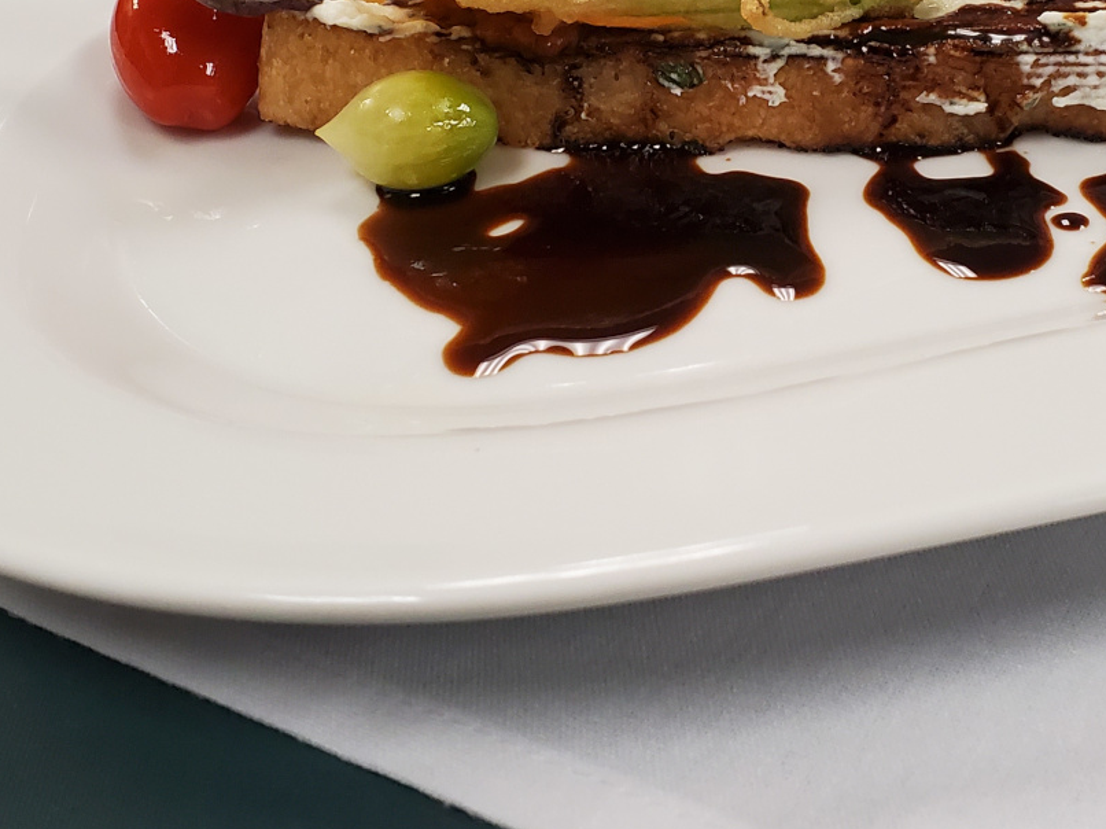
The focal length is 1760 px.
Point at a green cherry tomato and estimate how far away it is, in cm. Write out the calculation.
Location: (413, 129)
Edge pixels: (317, 135), (493, 122)
Span in pixels = sqrt((493 - 317)^2 + (135 - 122)^2) = 176 px
True span ≈ 2.3 cm
Depth = focal length * true span / span in pixels = 1760 * 2.3 / 176 = 23.0 cm
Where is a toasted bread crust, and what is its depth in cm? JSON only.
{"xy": [940, 85], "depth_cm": 23.4}
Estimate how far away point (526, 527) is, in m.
0.16
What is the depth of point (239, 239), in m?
0.22
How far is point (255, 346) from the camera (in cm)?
20.7
